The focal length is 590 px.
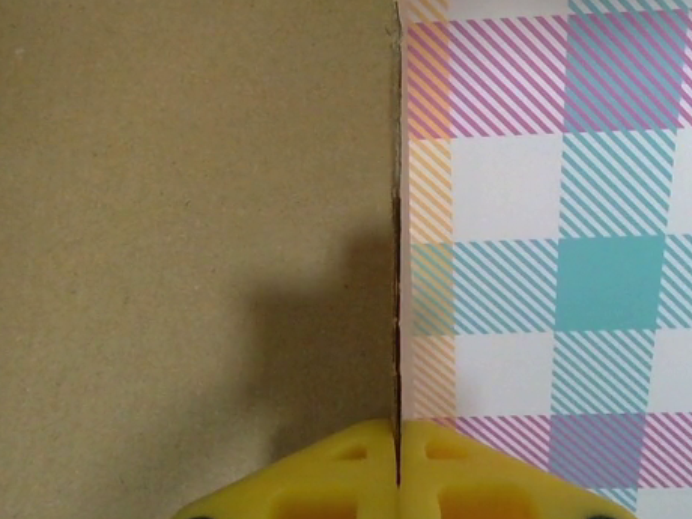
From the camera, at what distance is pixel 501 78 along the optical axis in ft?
1.436

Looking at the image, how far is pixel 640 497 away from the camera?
1.883 ft

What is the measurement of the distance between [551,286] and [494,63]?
0.194 metres

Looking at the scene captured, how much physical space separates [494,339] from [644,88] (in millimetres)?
242

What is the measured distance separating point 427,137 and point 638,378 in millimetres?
294

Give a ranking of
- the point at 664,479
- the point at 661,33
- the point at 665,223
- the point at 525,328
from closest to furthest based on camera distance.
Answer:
the point at 661,33 < the point at 665,223 < the point at 525,328 < the point at 664,479

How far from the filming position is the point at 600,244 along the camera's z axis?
1.572ft

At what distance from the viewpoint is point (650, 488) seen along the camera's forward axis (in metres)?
0.569

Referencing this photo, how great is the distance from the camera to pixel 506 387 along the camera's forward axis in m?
0.540

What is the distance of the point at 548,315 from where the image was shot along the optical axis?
50.8 cm

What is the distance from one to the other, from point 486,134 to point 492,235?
0.278 ft

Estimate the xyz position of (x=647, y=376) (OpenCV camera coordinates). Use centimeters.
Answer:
(27.4, 10.7, 52.2)

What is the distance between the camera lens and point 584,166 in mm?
457

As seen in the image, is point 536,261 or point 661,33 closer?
point 661,33

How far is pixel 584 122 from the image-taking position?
44.4 cm

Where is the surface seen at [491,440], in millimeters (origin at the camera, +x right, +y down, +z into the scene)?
(139, 172, 563)

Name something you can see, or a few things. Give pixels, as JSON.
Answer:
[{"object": "paper box", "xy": [140, 244]}]

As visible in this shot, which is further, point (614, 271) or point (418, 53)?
point (614, 271)
